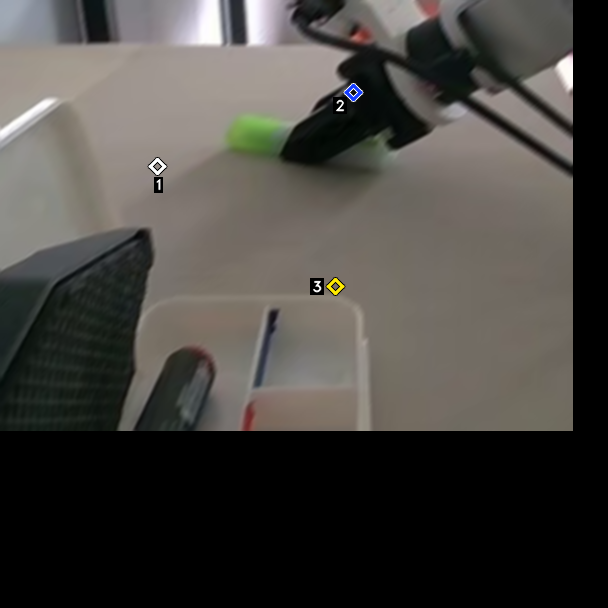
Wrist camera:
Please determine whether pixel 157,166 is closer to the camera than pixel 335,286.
No
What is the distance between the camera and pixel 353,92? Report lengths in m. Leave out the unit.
0.48
